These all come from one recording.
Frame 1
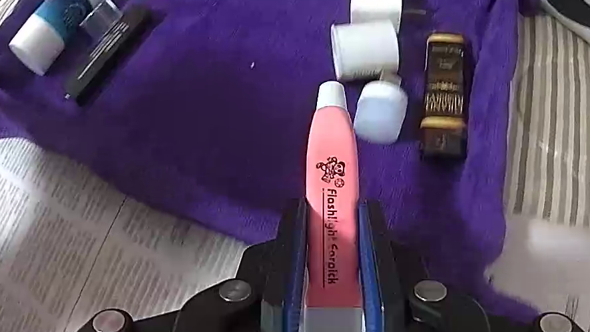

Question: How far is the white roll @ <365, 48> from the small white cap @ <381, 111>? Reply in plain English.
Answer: I get 0.035 meters.

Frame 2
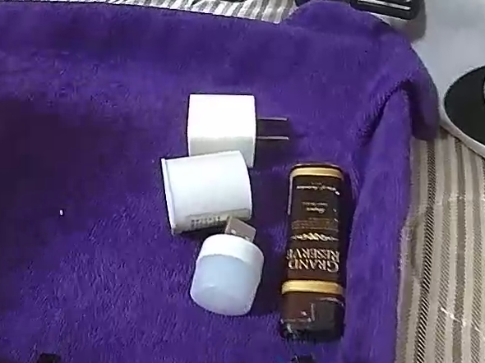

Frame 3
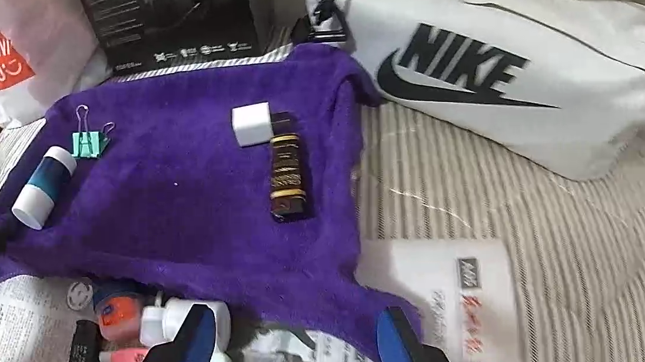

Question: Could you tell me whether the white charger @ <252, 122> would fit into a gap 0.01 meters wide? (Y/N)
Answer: N

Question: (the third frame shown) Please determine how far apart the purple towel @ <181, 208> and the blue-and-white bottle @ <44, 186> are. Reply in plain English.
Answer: My estimate is 0.143 meters.

